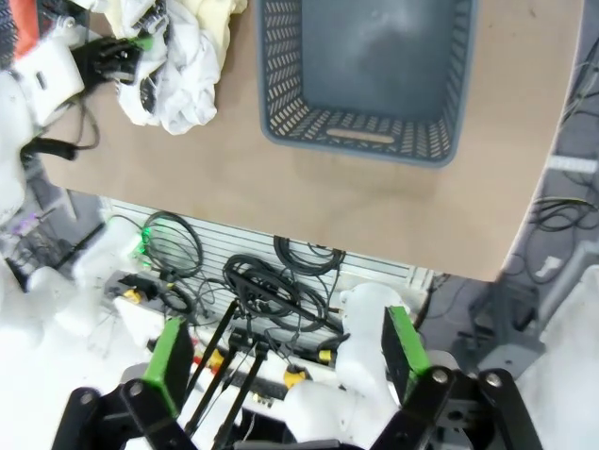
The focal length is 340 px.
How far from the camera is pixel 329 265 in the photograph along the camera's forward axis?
84.1 centimetres

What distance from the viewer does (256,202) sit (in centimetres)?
63.0

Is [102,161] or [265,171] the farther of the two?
[102,161]

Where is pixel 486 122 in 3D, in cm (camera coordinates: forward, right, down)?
(41.1, 25.7, -14.3)

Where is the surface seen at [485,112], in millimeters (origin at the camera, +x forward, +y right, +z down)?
(403, 252, -154)

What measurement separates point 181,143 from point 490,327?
182.9 cm

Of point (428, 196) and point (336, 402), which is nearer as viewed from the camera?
point (428, 196)

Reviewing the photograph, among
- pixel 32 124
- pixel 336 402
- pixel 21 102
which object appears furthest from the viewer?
pixel 336 402

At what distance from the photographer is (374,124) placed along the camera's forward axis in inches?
17.19

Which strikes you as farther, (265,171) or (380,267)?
(380,267)

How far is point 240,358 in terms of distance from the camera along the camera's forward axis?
115.0cm

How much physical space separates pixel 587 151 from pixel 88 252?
1.903m

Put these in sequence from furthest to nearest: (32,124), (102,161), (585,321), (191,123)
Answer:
(585,321) > (102,161) > (191,123) > (32,124)

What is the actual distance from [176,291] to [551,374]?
1.752 metres

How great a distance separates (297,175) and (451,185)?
0.813ft

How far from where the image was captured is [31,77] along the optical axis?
23.1cm

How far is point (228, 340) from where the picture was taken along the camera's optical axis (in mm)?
1131

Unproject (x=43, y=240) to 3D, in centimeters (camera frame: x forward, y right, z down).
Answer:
(305.3, -282.9, 14.9)

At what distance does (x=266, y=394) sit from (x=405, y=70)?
1.265 meters

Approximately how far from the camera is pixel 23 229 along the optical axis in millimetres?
2458

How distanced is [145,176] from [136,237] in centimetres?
39.9

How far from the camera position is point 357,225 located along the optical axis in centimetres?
58.6

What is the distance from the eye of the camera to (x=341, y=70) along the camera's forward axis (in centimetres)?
43.8
